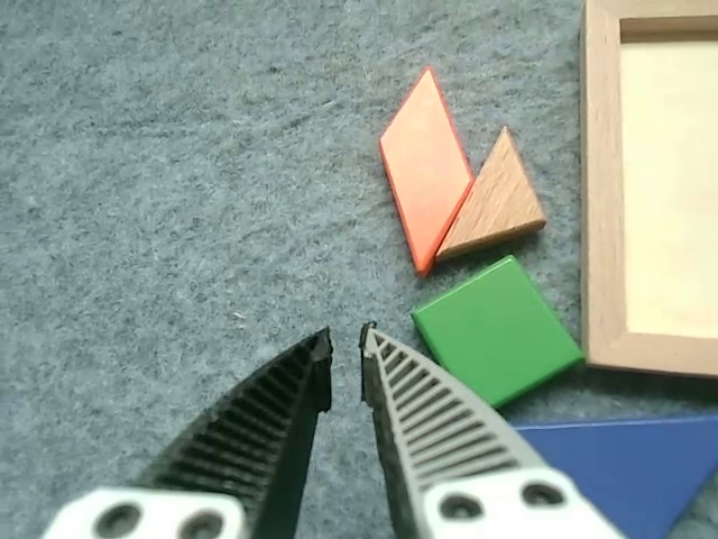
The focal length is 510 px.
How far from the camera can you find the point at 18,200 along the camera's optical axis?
0.673ft

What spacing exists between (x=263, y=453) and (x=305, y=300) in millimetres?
83

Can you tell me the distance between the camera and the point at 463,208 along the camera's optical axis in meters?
0.156

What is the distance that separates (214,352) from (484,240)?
3.70 inches

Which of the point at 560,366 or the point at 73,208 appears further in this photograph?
the point at 73,208

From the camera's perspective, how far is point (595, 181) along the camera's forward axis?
0.505ft

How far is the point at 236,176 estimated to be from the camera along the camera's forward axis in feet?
0.615

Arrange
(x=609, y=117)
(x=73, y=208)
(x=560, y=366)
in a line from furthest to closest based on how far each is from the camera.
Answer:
(x=73, y=208) → (x=609, y=117) → (x=560, y=366)

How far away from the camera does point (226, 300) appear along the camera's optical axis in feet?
0.568

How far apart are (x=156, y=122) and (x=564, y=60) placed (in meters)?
0.154

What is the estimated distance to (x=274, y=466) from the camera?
0.277ft

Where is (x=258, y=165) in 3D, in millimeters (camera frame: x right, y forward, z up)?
(-37, 187, 39)

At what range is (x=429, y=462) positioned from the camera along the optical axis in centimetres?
8.2

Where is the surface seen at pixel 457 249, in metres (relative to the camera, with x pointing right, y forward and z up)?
(0.030, 0.154, 0.006)

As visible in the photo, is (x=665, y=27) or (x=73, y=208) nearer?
(x=665, y=27)

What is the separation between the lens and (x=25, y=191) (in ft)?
0.675

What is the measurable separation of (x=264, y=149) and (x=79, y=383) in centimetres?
10.4

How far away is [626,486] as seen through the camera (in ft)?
0.412

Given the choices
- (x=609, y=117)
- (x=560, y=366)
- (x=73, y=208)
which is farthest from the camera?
(x=73, y=208)

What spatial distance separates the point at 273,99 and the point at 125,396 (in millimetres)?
119

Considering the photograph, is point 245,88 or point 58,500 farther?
point 245,88

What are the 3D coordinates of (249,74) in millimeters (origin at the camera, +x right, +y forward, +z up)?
(-43, 200, 77)

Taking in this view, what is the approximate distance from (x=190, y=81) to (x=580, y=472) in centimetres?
19.3
